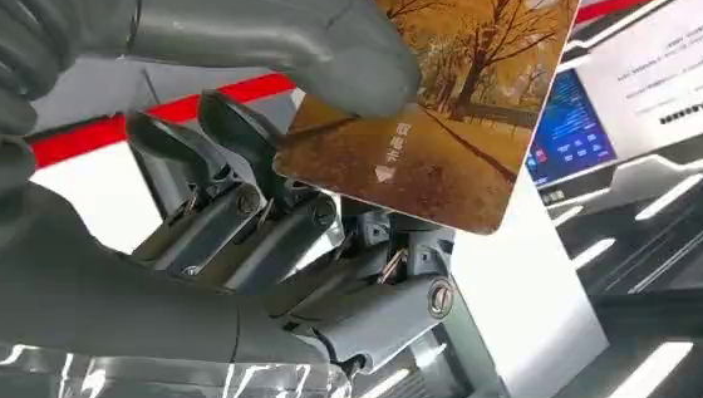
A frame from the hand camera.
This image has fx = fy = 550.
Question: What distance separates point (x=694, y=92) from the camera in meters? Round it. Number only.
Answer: 5.9

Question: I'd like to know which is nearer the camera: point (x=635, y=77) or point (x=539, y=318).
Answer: point (x=539, y=318)

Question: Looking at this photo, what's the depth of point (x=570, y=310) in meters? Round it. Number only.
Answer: 3.6

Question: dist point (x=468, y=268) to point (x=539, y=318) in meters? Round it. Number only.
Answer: 0.6

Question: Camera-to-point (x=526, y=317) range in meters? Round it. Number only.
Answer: 3.4

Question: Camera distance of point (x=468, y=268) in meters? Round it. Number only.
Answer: 3.3

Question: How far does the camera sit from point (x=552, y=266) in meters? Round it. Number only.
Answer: 3.6

